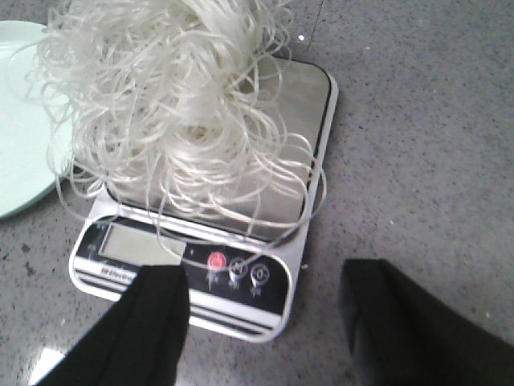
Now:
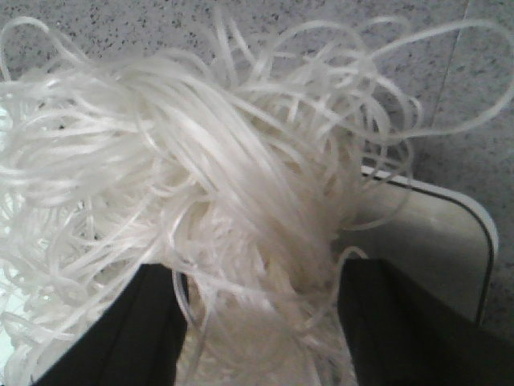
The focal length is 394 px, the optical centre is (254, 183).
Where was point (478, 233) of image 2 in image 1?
[324, 78]
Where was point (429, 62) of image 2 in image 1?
[306, 17]
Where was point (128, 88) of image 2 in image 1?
out of view
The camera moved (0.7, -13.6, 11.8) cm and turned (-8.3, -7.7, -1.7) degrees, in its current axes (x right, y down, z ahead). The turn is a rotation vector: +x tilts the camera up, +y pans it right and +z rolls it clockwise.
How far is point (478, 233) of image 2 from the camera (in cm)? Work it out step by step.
Match in image 1: (324, 78)
Lens distortion: small
With the camera's turn undone = (324, 78) rotated by (8.3, 7.7, 1.7) degrees = (390, 12)
Parallax in y = 12 - 233 = -221 px
Pixels from centre = 12 - 183 = -171 px
Depth = (focal length * move down - pixels from centre * move ahead) / parallax = (394 * (-13.6) - (-171) * 11.8) / (-221) = (-5358.4 - (-2017.8)) / (-221) = -3340.6 / (-221) = 15.1 cm
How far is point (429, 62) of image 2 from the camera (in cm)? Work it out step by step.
Match in image 1: (306, 17)
Lens distortion: small
With the camera's turn undone = (306, 17) rotated by (8.3, 7.7, 1.7) degrees = (374, -59)
Parallax in y = -59 - 62 = -121 px
Pixels from centre = -59 - 183 = -242 px
Depth = (focal length * move down - pixels from centre * move ahead) / parallax = (394 * (-13.6) - (-242) * 11.8) / (-121) = (-5358.4 - (-2855.6)) / (-121) = -2502.8 / (-121) = 20.7 cm
